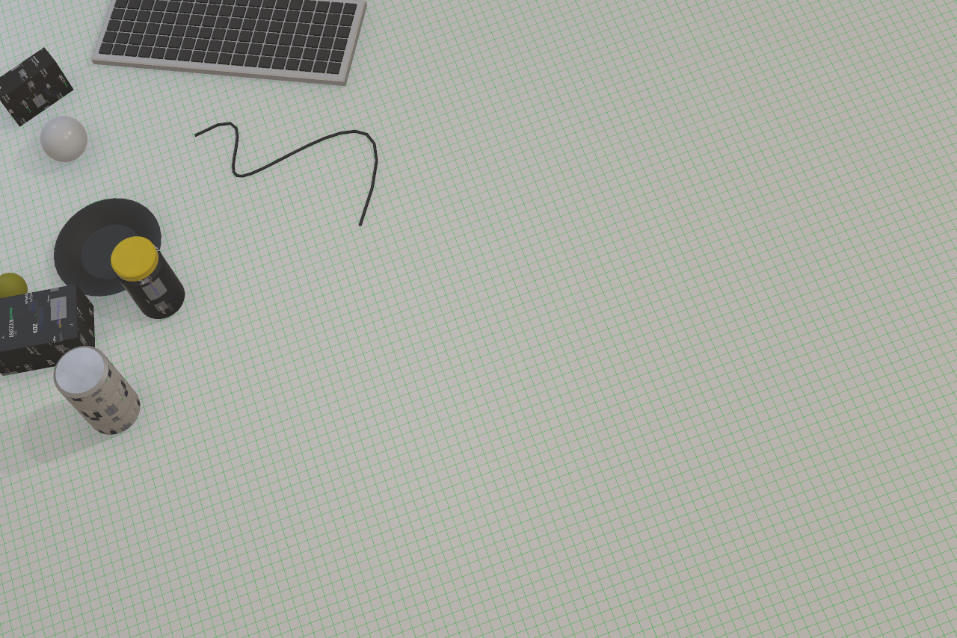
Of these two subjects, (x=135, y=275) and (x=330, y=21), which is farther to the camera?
(x=330, y=21)

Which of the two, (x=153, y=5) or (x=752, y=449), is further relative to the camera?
(x=153, y=5)

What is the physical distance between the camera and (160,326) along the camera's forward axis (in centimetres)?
206.3

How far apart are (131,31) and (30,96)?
16.6 cm

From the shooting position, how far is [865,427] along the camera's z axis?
6.160ft

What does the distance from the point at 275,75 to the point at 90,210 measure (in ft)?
0.982

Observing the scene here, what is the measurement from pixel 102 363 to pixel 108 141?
0.407 meters

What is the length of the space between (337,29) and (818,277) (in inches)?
28.35

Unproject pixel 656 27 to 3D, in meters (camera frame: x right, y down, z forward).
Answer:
(0.231, -0.379, 2.153)

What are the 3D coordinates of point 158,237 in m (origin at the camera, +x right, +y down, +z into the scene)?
(-0.405, -0.104, 2.099)

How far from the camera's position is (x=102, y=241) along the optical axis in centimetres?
212.4

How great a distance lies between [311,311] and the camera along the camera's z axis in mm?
2042

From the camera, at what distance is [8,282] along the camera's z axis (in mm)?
2072

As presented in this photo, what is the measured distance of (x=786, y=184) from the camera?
202.6 cm

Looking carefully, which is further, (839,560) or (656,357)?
(656,357)

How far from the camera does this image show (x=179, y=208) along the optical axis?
2135mm

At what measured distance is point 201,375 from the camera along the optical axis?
202.5 cm
